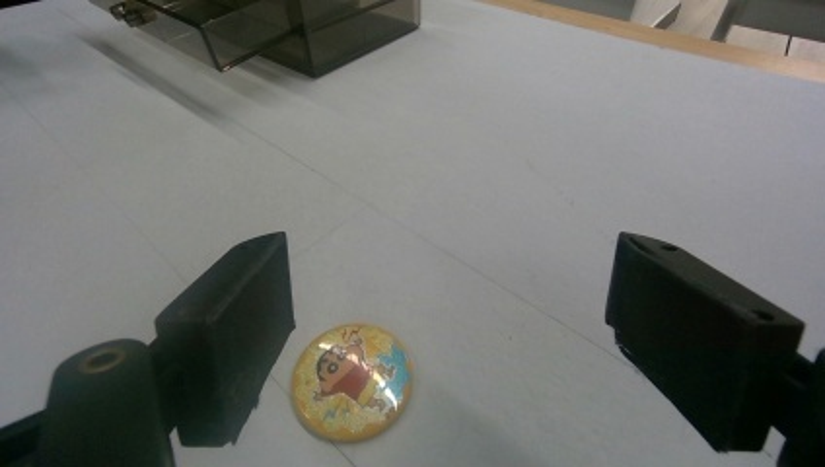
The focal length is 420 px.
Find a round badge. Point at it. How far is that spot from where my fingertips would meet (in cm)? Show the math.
Where the fingertips would meet: at (445, 257), depth ≈ 11.2 cm
Round badge: at (353, 374), depth ≈ 15.5 cm
Forward = object depth - fingertip depth = 15.5 - 11.2 = 4.3 cm
Right of the fingertips ≈ -3.0 cm
Down from the fingertips ≈ 4.5 cm
Total distance = √(forward² + right² + down²) = √(4.3² + (-3.0)² + 4.5²) = 6.9 cm
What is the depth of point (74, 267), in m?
0.21
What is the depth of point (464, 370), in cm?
16.2
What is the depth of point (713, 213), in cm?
21.7
